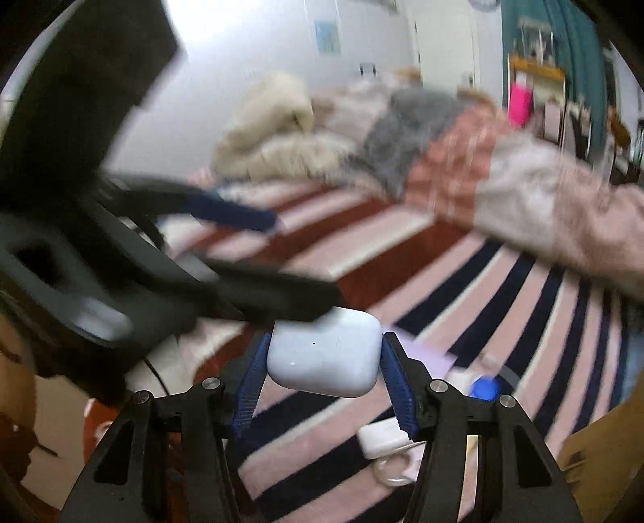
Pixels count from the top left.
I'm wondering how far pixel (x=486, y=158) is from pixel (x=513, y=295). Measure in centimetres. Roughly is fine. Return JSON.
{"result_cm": 27}

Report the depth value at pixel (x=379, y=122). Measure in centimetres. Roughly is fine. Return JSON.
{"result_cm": 52}

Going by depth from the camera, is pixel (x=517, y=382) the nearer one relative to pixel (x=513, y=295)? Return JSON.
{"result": true}

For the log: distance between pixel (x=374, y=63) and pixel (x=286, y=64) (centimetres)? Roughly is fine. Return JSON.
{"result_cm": 103}

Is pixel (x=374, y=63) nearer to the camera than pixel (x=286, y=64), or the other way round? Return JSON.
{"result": "pixel (x=286, y=64)"}

